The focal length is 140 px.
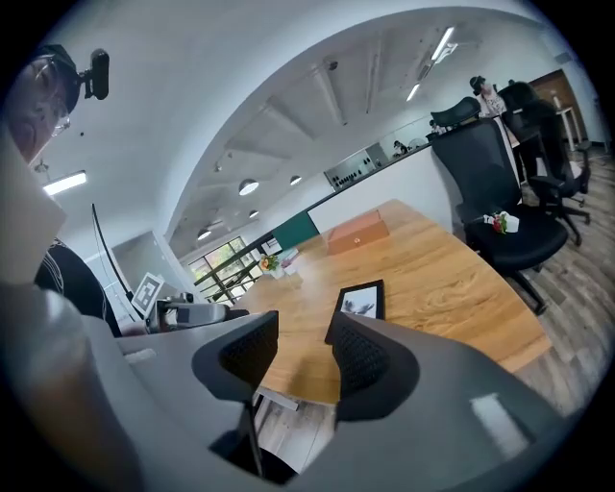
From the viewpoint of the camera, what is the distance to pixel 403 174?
77.0 centimetres

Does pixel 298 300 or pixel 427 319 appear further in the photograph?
pixel 298 300

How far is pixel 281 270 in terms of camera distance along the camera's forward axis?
0.709 meters

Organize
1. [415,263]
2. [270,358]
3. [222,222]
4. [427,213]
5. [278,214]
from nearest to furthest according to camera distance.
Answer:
[270,358] → [415,263] → [427,213] → [222,222] → [278,214]

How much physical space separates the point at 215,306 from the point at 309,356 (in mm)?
205

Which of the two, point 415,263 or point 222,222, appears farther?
point 222,222

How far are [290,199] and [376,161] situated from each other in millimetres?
4074

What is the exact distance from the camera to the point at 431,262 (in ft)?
0.865

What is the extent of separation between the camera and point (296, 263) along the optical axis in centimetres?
79.4

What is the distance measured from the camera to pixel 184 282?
225.4 centimetres

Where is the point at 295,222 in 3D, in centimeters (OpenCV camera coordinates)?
(-8.0, -16.5, 119.3)

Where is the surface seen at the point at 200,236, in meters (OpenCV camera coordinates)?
(-3.701, -0.191, 4.481)

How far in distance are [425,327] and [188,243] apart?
6.136 metres

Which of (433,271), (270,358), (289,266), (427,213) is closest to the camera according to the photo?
(270,358)

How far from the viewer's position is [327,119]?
3.857 m

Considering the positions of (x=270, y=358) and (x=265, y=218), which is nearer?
(x=270, y=358)

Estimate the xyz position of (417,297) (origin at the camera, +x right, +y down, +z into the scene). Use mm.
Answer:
(209, 103, 221)

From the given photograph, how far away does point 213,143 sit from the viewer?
1194 millimetres

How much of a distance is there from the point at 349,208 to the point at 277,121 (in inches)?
147.80

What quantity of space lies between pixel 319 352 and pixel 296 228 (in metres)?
1.029

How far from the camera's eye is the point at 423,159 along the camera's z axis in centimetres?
68.4

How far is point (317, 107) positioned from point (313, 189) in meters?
3.536

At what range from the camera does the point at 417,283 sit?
9.68 inches
